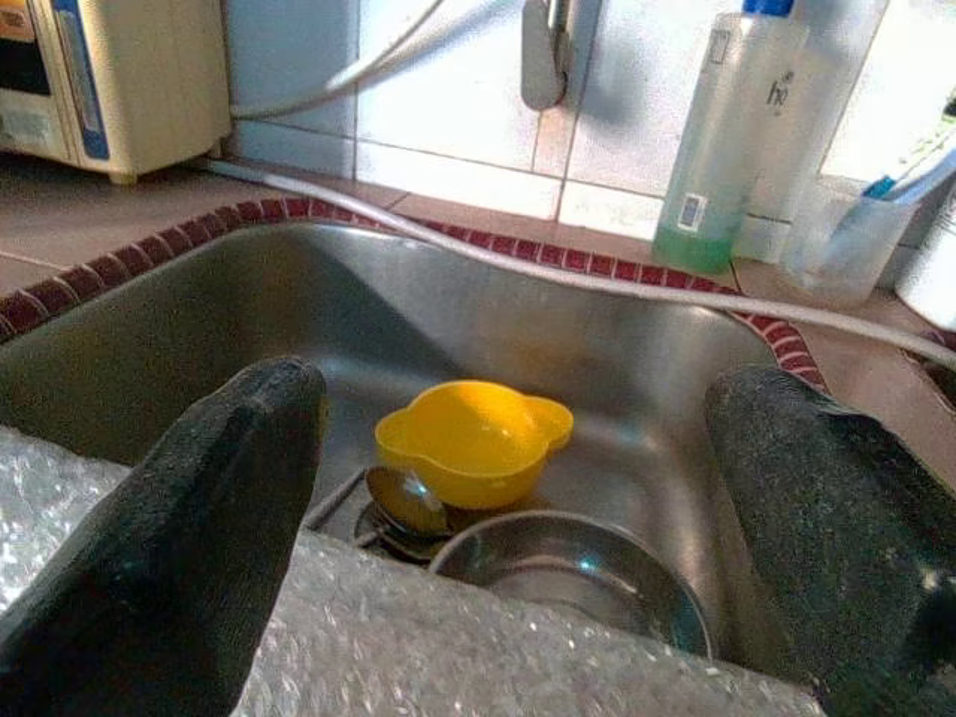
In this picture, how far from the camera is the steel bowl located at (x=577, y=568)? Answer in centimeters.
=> 39.0
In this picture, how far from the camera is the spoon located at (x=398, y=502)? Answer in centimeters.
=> 41.6
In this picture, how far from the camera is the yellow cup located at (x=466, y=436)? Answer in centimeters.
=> 44.2
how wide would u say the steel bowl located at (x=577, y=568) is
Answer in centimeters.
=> 5.6
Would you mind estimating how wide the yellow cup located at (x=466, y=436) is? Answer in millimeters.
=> 108
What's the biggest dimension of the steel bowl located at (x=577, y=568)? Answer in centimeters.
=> 14.7
